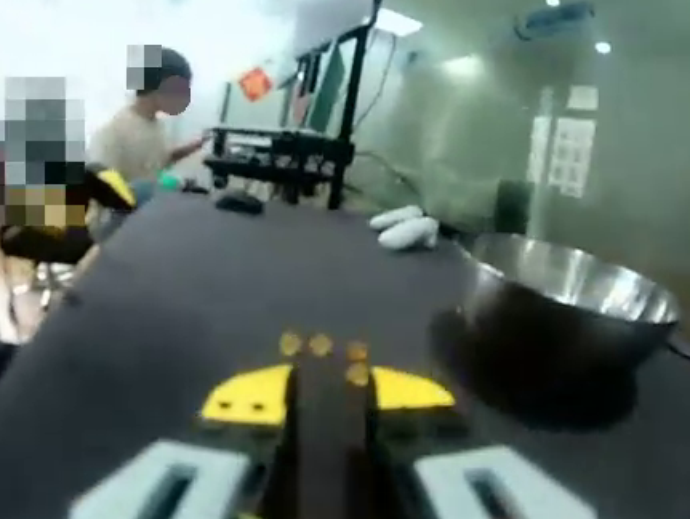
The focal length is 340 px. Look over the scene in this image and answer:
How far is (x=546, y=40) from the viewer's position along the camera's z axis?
514mm

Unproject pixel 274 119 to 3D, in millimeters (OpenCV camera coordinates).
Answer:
(-817, -1611, 3589)

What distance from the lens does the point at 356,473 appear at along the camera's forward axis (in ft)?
0.464

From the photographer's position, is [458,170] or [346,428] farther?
[458,170]

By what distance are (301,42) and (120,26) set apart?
8.804 feet

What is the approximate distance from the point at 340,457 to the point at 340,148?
872 mm

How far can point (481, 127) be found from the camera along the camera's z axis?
0.766 metres

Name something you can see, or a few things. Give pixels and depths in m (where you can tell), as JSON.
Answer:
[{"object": "monitor stand", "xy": [285, 156]}, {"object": "stainless steel bowl", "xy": [570, 309], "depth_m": 0.145}, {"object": "seated person", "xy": [141, 140]}]

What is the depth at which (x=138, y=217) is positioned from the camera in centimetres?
45.9

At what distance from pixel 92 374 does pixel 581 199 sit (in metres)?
0.712

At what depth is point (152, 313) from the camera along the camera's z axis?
0.235 meters

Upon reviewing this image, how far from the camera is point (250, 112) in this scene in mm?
3464

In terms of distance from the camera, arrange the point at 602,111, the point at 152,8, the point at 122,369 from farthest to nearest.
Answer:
the point at 152,8
the point at 602,111
the point at 122,369

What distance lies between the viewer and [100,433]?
117 millimetres

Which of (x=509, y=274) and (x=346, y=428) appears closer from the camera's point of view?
(x=346, y=428)

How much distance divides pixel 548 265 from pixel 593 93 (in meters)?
0.426

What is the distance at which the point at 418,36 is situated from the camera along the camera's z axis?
98.4 cm

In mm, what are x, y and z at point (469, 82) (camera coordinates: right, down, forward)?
(350, -473, 782)
